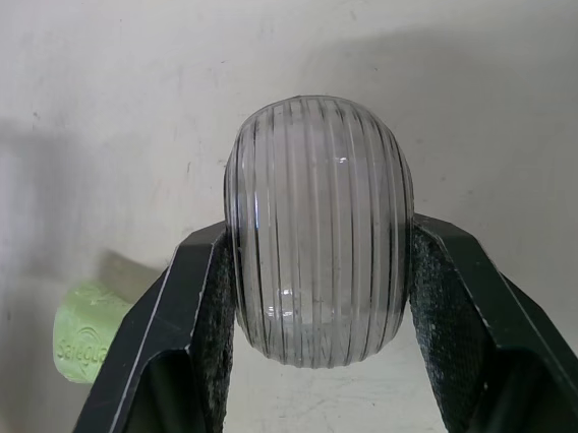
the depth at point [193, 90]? 18.0 cm.
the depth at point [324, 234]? 8.1 cm.
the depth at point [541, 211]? 9.4 cm.
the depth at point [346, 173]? 8.2 cm.
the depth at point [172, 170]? 18.4 cm.
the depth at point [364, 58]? 12.9 cm.
